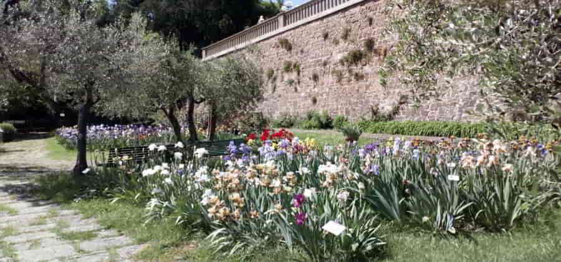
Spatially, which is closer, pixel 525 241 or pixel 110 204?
pixel 525 241

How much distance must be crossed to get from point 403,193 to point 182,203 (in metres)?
2.12

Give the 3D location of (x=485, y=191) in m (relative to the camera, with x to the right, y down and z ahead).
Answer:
(1.78, 0.53, 3.77)

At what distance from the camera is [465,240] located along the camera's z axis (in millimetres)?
3361

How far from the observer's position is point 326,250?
3.10m

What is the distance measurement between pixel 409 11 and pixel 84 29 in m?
5.42

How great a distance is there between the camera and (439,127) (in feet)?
34.1

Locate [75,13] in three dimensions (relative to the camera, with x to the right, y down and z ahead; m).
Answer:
(-3.60, -2.06, 7.57)

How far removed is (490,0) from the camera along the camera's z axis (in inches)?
111

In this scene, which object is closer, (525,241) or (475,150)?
(525,241)

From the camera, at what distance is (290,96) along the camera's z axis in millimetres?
17906

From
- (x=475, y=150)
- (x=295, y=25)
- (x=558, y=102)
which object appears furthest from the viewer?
(x=295, y=25)

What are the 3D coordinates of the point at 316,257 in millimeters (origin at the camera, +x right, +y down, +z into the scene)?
(253, 896, 3053)

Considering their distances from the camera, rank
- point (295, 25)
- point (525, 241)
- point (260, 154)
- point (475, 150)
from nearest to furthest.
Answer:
point (525, 241)
point (475, 150)
point (260, 154)
point (295, 25)

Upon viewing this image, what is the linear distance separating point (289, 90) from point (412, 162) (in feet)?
45.7

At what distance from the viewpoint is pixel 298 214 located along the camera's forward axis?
3045 millimetres

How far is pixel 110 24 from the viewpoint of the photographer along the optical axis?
8.16 meters

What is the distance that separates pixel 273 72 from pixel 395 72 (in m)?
14.8

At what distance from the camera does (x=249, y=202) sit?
379cm

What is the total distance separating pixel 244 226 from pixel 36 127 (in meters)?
24.7

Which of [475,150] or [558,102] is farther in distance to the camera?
[475,150]

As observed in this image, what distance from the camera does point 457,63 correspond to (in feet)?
9.22

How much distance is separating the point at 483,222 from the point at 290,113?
561 inches
